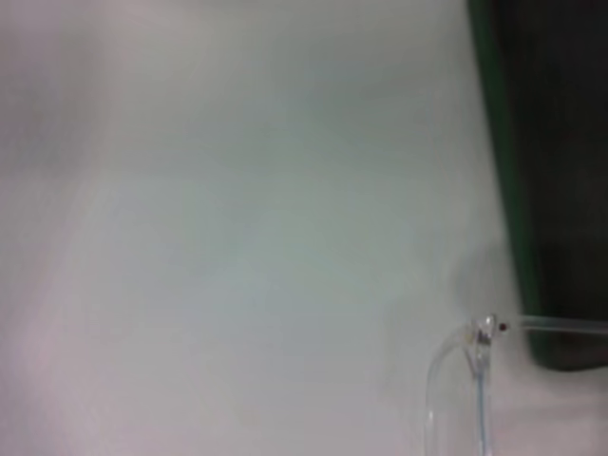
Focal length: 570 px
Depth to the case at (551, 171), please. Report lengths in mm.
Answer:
233 mm
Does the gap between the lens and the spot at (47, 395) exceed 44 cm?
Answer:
no
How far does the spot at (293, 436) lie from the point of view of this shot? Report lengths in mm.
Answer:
218 mm
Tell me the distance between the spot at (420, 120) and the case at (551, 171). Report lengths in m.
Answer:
0.056 m
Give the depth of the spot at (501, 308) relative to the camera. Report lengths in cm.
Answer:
23.2 cm
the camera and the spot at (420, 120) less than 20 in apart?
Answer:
yes
